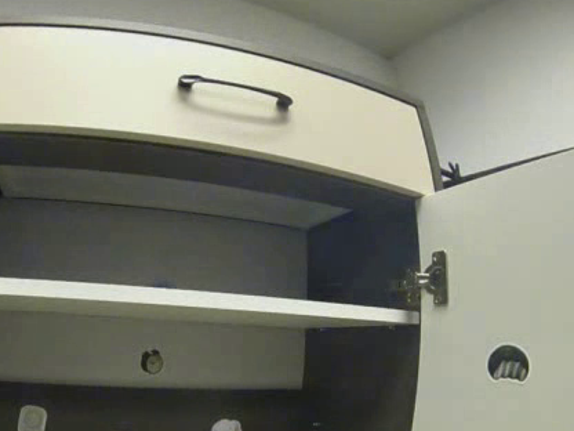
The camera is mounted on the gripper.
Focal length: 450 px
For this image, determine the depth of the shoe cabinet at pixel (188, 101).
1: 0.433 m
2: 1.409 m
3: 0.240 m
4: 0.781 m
1: 0.433 m
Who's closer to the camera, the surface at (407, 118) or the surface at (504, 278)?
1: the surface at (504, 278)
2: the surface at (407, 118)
1: the surface at (504, 278)
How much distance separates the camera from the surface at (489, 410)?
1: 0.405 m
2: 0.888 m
1: 0.405 m
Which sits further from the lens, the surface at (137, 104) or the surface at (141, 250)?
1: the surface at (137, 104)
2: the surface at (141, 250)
2: the surface at (141, 250)
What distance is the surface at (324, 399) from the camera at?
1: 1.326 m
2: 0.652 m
2: 0.652 m
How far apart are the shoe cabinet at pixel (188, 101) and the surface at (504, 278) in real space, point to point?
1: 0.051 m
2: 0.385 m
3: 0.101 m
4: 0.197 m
2: 0.385 m
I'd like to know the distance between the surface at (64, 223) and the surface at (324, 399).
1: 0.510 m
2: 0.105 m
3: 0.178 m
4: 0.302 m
1: 0.510 m
